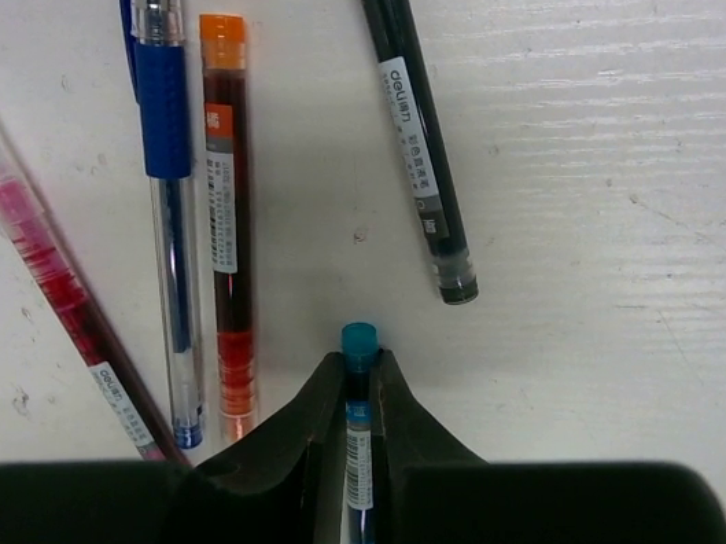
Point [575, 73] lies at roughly 5 in from the camera.
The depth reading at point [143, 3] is 5 in.
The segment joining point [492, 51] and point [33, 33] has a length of 4 in.
